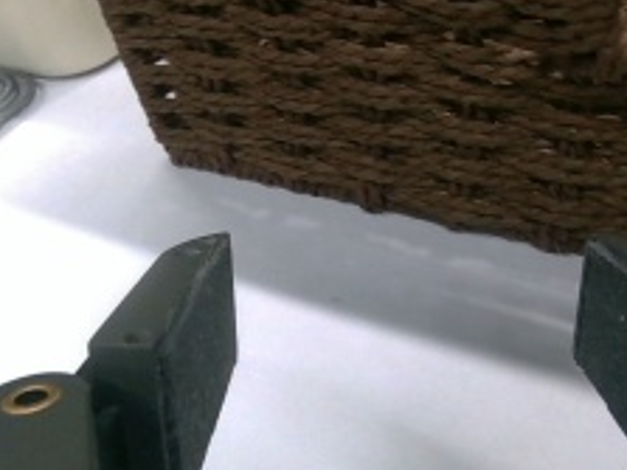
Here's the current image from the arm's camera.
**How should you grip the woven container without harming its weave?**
Gently, by its rim or a firm edge.

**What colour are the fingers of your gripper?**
My gripper's fingers are dark grey, close to black.

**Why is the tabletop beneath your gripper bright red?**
It isn't red; it's white.

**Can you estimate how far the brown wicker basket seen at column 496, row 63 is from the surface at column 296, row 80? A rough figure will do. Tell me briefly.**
Roughly 6 cm.

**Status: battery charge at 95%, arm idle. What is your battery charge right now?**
My battery charge is at 95%.

